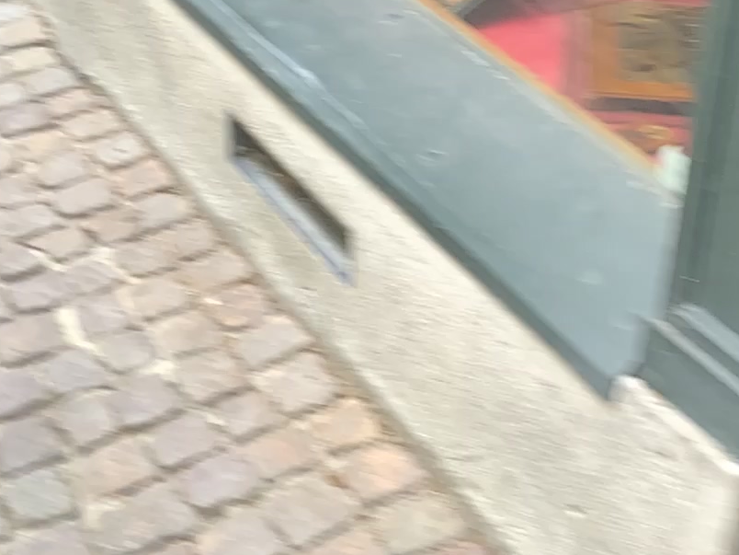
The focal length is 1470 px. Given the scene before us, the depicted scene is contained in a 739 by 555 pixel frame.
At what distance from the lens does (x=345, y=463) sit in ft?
6.59

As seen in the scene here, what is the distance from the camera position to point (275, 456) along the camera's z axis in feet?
6.65

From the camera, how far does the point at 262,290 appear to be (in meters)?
2.31

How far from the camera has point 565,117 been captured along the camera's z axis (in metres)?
1.94

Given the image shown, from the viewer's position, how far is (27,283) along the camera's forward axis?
233 centimetres

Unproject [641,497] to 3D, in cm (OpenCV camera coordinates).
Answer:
(28, 23, 154)

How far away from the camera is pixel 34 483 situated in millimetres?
1991

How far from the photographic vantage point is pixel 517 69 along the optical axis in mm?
2054

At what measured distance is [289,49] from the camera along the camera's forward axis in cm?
210

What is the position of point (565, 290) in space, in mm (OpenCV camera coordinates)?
(218, 15, 1633)

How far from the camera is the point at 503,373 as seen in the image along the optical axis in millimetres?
1693

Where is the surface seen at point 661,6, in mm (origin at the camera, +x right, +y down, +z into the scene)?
(435, -401, 2141)
